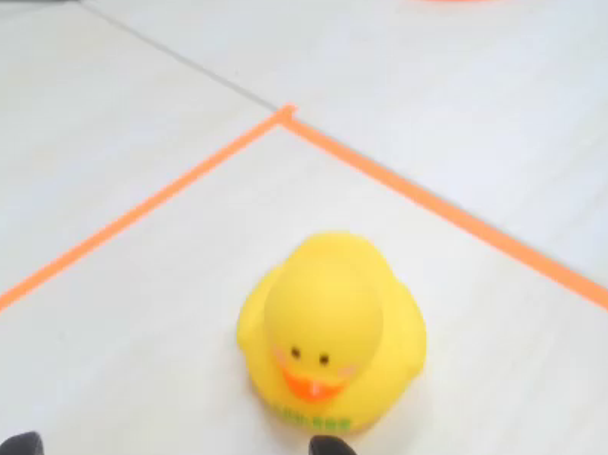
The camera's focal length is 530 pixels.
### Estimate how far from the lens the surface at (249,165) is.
About 27.9 cm

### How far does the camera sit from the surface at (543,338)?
About 20.6 cm

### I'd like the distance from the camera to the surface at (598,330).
About 20.8 cm

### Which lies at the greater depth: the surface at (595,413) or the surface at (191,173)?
The surface at (191,173)

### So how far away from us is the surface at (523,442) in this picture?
About 17.2 cm

